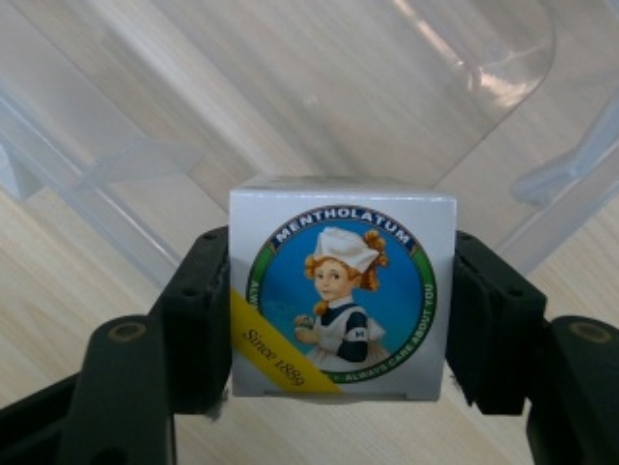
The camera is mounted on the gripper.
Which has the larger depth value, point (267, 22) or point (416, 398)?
Point (267, 22).
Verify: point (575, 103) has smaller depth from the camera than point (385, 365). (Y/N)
N.
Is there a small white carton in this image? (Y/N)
Y.
